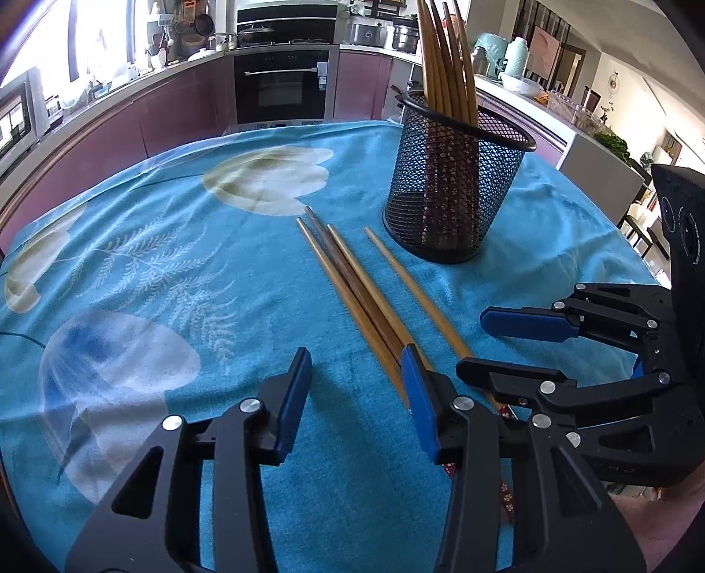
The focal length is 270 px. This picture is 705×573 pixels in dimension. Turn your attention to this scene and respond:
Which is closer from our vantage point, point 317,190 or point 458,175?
point 458,175

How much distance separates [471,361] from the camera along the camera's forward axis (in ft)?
0.396

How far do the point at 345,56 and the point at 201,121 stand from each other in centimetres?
122.4

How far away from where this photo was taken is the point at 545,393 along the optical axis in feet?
0.270

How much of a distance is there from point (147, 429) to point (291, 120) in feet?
8.150

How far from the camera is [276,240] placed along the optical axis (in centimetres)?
18.1

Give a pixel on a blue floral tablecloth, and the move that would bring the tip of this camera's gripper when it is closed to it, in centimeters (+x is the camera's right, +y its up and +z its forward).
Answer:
[154, 265], offset (-14.3, 4.9, 2.4)

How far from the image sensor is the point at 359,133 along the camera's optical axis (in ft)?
0.989

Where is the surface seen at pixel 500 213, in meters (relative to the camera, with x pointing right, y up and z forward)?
(0.146, 0.072, 0.239)

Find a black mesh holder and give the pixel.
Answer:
[454, 185]

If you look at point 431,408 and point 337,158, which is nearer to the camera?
point 431,408

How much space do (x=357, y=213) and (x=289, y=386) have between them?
152 millimetres

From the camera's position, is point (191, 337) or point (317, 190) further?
point (317, 190)

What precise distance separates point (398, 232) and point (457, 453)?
0.499 feet

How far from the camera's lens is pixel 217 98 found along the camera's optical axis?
1.535 metres

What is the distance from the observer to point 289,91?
70.39 inches

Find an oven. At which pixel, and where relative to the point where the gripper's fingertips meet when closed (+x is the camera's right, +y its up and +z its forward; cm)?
(282, 88), offset (-60.2, 165.3, 162.3)

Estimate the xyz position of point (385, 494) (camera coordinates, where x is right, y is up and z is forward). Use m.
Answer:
(0.013, -0.094, 0.094)

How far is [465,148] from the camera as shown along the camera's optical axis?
0.123 meters

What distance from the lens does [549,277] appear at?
0.189 meters
